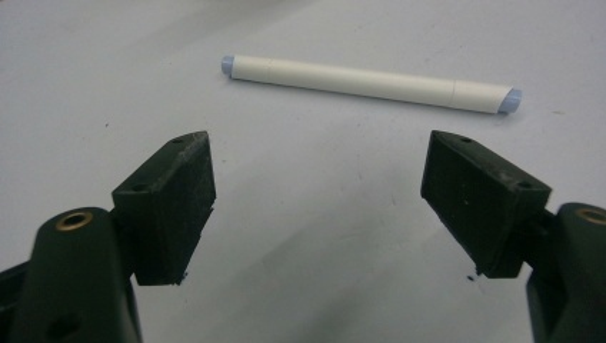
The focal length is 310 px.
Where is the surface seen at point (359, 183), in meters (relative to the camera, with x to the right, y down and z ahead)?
(0.024, 0.005, 0.134)

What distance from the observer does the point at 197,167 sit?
9.5cm

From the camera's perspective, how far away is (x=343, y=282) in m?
0.114

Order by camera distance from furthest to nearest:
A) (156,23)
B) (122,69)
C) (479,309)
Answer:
(156,23) → (122,69) → (479,309)

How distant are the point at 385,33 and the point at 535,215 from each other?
0.144 meters

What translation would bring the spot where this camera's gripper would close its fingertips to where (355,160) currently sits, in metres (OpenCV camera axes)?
(0.019, 0.000, 0.032)

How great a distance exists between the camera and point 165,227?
74 mm

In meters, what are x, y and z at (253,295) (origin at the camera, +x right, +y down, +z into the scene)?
(-0.018, 0.046, 0.115)

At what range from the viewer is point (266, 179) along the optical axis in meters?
0.140

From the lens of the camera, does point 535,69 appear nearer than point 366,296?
No

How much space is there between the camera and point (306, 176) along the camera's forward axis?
5.46 inches

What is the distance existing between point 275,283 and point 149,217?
0.196ft

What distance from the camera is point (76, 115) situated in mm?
177

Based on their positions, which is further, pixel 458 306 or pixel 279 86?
pixel 279 86

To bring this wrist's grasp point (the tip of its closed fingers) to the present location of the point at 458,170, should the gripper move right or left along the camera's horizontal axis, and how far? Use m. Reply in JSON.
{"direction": "right", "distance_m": 0.040}

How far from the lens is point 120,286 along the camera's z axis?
55 mm

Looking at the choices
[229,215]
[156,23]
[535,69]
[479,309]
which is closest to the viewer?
[479,309]

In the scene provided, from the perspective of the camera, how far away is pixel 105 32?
218 millimetres

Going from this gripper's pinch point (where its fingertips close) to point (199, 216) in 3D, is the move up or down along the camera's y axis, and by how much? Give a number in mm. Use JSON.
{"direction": "down", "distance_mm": 18}

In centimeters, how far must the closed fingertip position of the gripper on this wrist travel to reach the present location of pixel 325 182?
3.0

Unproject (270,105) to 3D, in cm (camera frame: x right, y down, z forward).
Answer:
(-1.7, -3.5, 16.4)

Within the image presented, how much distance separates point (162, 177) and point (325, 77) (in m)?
0.104

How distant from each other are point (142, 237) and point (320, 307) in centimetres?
6.6

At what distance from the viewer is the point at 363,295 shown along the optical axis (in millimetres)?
111

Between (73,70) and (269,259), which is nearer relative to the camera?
(269,259)

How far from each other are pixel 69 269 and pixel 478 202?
3.71 inches
